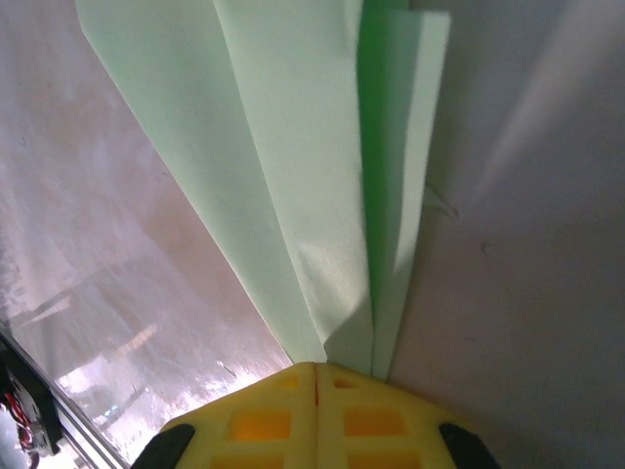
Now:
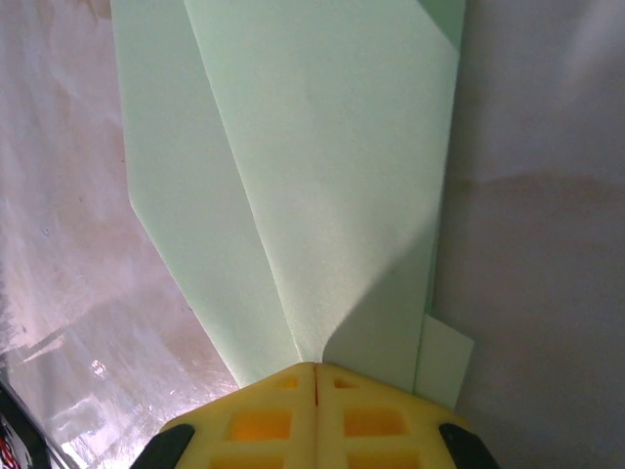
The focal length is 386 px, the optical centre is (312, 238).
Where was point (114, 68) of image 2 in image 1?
out of view
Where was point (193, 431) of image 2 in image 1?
on the gripper
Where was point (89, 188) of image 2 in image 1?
[55, 63]
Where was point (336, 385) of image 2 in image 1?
on the gripper
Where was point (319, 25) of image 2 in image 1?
out of view
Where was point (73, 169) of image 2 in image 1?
[37, 46]
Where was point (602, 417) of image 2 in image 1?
out of view
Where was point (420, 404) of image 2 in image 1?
on the gripper
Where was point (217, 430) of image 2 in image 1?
on the gripper
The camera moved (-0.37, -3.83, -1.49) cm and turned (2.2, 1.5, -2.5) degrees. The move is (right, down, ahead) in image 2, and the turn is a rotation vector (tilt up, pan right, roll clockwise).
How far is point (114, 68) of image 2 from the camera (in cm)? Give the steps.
Same point in image 1: out of view, so can't triangulate
Depth ≈ 11.2 cm
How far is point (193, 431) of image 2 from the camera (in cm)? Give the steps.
Same point in image 1: it moves with the camera, so can't triangulate
Depth ≈ 6.2 cm
